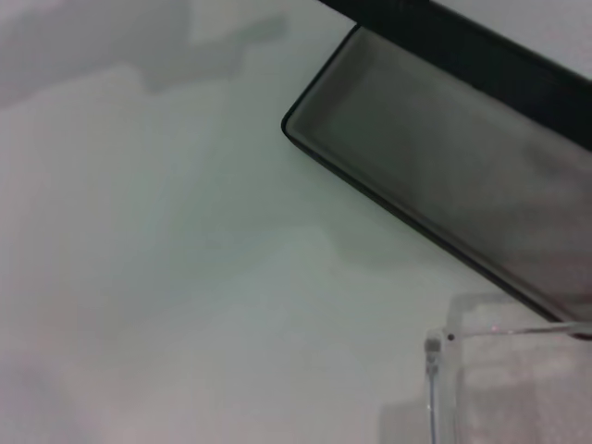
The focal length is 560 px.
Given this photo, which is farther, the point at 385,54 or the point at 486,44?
the point at 385,54

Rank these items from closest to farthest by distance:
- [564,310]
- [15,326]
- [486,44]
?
[486,44], [564,310], [15,326]

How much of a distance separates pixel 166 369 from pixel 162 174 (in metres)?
0.099

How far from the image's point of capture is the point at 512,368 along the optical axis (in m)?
0.219

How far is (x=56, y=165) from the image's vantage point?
320mm

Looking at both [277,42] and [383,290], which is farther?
[277,42]

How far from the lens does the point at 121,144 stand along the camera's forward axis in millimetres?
308

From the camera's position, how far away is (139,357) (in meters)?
0.270

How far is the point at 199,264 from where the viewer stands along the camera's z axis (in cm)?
27.3

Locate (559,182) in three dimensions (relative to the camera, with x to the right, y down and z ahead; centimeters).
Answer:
(10.4, -1.7, 22.9)

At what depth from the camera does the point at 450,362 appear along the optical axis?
22.6 centimetres

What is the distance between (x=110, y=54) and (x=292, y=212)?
0.508 feet

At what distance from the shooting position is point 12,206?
0.322 meters

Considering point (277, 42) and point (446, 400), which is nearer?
point (446, 400)

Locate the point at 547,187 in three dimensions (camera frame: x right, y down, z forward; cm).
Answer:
(10.0, -1.5, 23.0)

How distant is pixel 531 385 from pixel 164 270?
6.78 inches

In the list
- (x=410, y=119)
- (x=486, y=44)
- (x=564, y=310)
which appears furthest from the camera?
(x=410, y=119)

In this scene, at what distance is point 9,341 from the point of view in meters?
0.297

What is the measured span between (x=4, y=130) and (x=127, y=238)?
0.120 metres

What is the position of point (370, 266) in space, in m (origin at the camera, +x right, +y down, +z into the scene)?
(0.030, 0.019, 0.246)

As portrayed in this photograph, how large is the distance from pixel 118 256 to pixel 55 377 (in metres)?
0.067

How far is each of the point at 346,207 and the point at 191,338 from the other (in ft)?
0.313

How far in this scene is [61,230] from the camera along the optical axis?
1.005 ft
